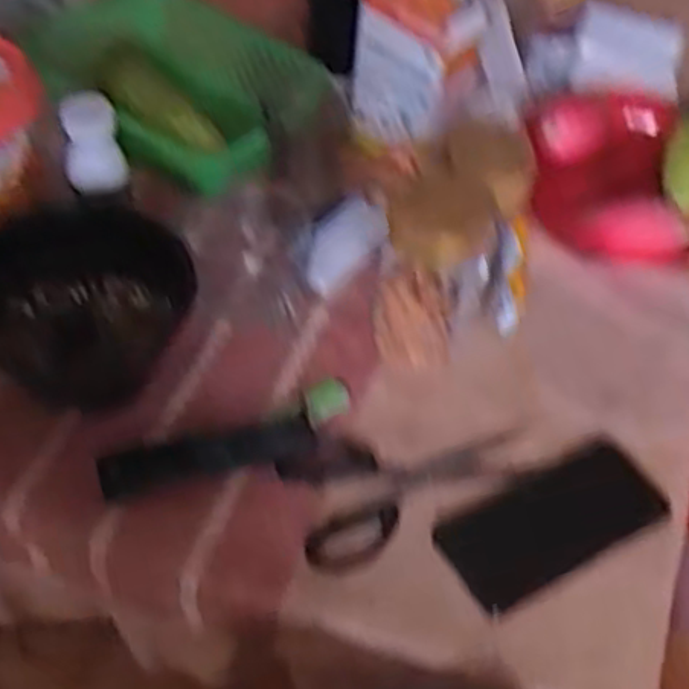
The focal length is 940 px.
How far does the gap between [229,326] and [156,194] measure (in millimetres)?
165

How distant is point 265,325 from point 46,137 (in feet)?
0.74

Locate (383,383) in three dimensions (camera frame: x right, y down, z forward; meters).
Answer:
(0.029, 0.030, 0.714)

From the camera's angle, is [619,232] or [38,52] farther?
[38,52]

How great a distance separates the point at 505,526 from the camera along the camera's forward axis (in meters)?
0.65

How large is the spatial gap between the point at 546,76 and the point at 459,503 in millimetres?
497

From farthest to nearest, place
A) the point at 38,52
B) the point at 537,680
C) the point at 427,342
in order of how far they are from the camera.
the point at 38,52 > the point at 427,342 > the point at 537,680

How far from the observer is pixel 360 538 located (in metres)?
0.63

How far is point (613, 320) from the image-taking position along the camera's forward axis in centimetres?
77.2

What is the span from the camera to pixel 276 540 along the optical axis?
0.62m

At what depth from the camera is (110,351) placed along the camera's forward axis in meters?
0.68

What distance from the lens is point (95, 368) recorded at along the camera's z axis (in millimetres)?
678

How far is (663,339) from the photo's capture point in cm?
75.5

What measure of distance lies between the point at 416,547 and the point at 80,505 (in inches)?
9.09

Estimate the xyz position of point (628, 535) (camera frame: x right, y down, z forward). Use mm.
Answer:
(196, 132, 643)

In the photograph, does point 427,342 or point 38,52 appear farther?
point 38,52

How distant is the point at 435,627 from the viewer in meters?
0.60

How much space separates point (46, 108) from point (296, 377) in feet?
0.93

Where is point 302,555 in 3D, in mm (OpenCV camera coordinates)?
(-28, 140, 615)

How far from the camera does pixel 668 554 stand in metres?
0.63

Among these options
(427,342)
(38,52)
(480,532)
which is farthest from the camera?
(38,52)

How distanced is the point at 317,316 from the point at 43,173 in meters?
0.25
